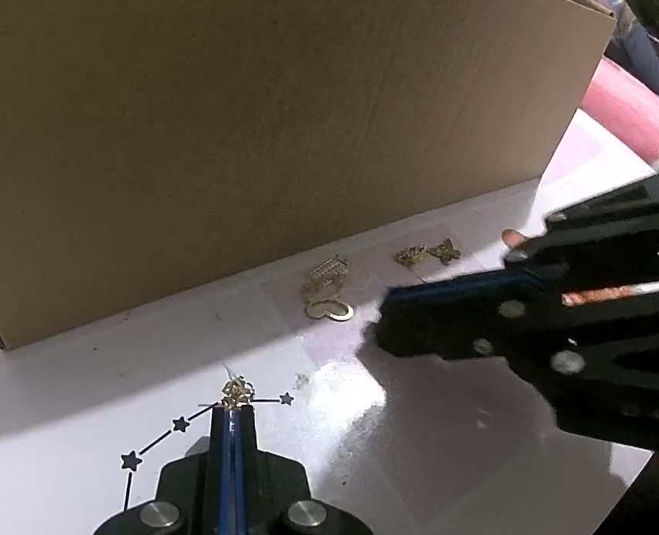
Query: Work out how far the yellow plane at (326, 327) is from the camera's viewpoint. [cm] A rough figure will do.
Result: The camera can't see the yellow plane from here.
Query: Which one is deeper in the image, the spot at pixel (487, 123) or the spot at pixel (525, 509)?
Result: My answer is the spot at pixel (487, 123).
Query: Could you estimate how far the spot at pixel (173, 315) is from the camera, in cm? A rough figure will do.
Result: Maybe 15 centimetres.
